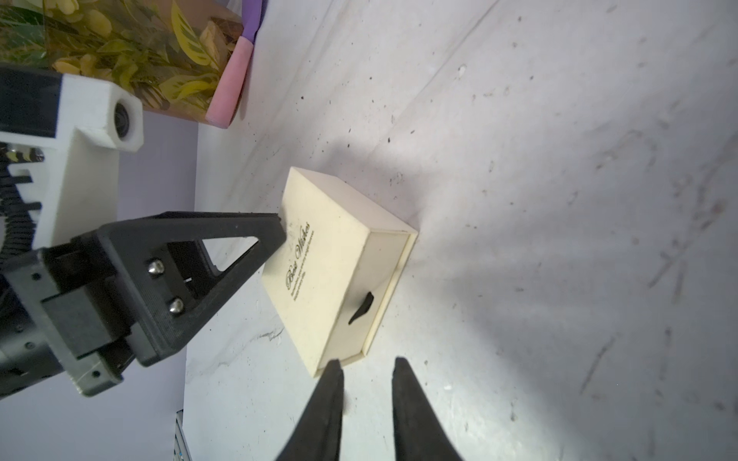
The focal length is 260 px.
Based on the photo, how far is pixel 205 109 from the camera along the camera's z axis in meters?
0.344

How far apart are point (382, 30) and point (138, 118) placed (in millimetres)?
159

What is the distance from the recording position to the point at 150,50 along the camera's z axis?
0.287m

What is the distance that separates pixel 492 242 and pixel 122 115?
0.207 meters

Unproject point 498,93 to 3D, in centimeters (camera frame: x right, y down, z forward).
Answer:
(5.5, -5.0, 10.6)

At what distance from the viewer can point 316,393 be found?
7.7cm

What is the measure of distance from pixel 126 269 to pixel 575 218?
18.4cm

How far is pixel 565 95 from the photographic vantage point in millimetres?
90

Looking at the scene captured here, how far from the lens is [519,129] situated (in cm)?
10.0

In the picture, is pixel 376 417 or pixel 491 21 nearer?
pixel 491 21

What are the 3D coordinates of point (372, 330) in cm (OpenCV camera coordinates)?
(0.5, 5.6, 14.9)

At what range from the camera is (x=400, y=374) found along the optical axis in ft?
0.276

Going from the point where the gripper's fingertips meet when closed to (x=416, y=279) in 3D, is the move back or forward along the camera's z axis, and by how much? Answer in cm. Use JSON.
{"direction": "forward", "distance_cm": 3.6}

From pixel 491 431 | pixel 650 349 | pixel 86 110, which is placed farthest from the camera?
pixel 86 110

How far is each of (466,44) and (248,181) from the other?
0.267 m

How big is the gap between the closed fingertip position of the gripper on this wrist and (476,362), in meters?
0.048

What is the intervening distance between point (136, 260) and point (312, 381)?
0.447 feet

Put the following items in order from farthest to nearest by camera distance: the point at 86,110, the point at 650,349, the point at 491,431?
1. the point at 86,110
2. the point at 491,431
3. the point at 650,349

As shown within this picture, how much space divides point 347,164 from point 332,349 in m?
0.106

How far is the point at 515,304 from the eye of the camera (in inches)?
3.88

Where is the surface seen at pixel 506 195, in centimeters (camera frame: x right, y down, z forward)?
(5.6, -1.1, 10.2)

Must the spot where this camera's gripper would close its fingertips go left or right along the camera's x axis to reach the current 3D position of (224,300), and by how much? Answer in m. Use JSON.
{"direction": "left", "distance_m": 0.079}

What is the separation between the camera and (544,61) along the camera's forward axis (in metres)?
0.094

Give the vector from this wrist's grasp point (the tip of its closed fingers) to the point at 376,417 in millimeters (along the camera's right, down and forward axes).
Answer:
(6, 50, 51)

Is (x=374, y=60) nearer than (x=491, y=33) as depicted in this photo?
No

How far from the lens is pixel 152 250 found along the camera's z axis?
0.127m

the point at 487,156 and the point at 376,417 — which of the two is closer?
the point at 487,156
